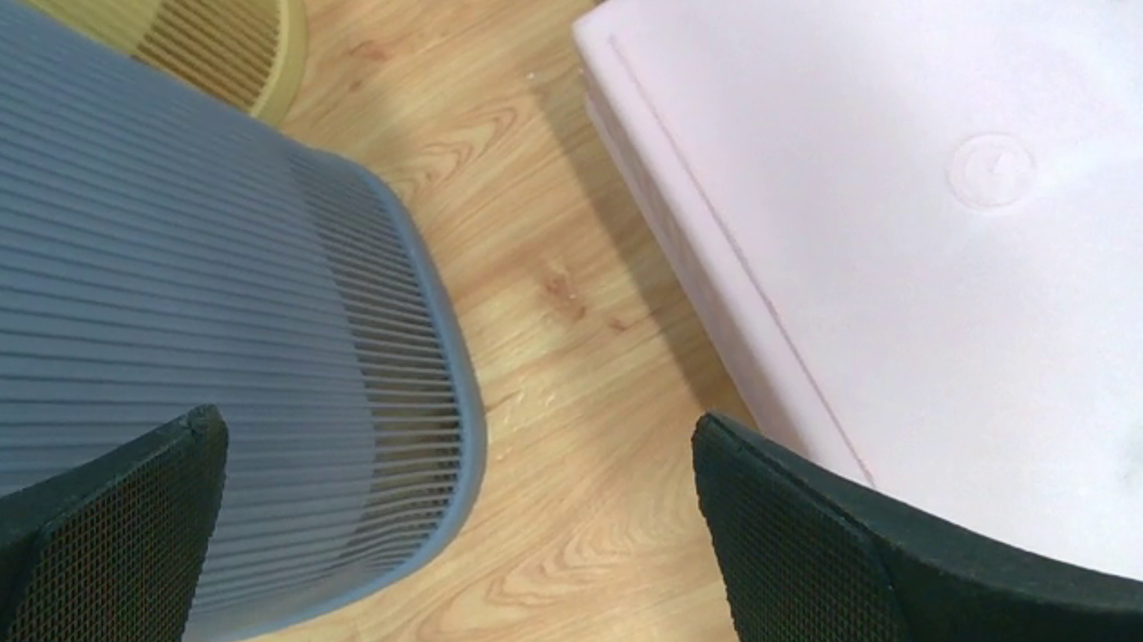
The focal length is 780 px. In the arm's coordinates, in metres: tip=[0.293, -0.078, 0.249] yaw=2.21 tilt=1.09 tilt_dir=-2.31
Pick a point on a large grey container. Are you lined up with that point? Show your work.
Large grey container: at (17, 255)
Spot straight below the gripper: (636, 449)
Gap right in the picture ~ -0.103 m
Gap up in the picture ~ 0.037 m
Picture right, in the arm's axes = (cos(yaw), sin(yaw)) = (cos(2.21), sin(2.21)) = (-0.597, 0.803)
Picture up, in the arm's axes = (-sin(yaw), cos(yaw)) = (-0.803, -0.597)
Move = gap right * picture right + gap up * picture up = -0.103 * (-0.597, 0.803) + 0.037 * (-0.803, -0.597) = (0.032, -0.105) m
Goal = tip + move = (0.293, -0.078) + (0.032, -0.105) = (0.325, -0.183) m
Length of the move = sqrt(0.032**2 + (-0.105)**2) = 0.110 m
Lined up (within 0.02 m)? 0.110 >= 0.02, so no
